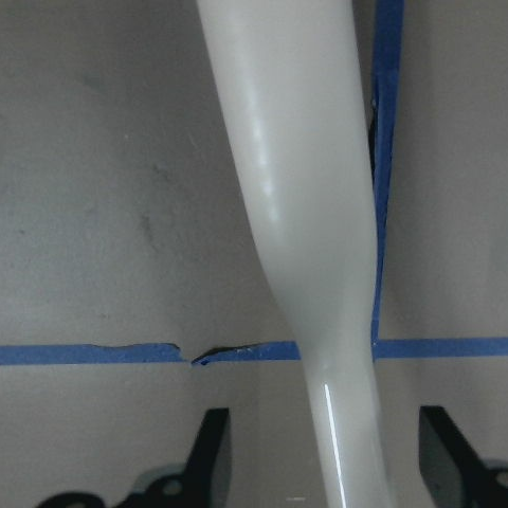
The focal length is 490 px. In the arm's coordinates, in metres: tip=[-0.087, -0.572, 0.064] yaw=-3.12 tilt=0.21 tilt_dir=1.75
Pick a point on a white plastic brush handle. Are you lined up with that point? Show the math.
White plastic brush handle: at (284, 58)
Where the gripper would land: (324, 427)
Error right in the picture: about -0.012 m
Error up in the picture: about 0.115 m
Picture right, in the arm's axes = (cos(yaw), sin(yaw)) = (cos(-3.12), sin(-3.12)) = (-1.000, -0.022)
Picture up, in the arm's axes = (-sin(yaw), cos(yaw)) = (0.022, -1.000)
Move = error right * picture right + error up * picture up = -0.012 * (-1.000, -0.022) + 0.115 * (0.022, -1.000) = (0.015, -0.115) m
New position = tip + move = (-0.087, -0.572) + (0.015, -0.115) = (-0.072, -0.687) m
Distance to move = sqrt(0.015^2 + (-0.115)^2) = 0.116 m
Lined up (within 0.02 m)? 0.116 >= 0.02, so no
